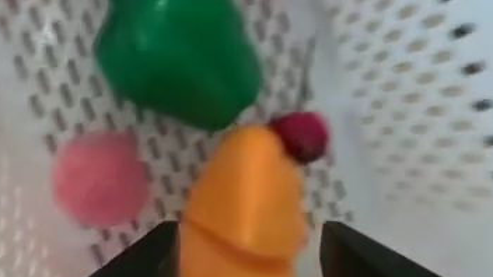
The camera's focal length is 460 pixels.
the pink ball located at (100, 182) width, estimated - 30 millimetres.
the red cherry located at (303, 132) z distance from camera - 166 millimetres.
lens-to-pink ball located at (100, 182) distance - 148 millimetres.
range to the green pepper located at (175, 51) - 130 millimetres.
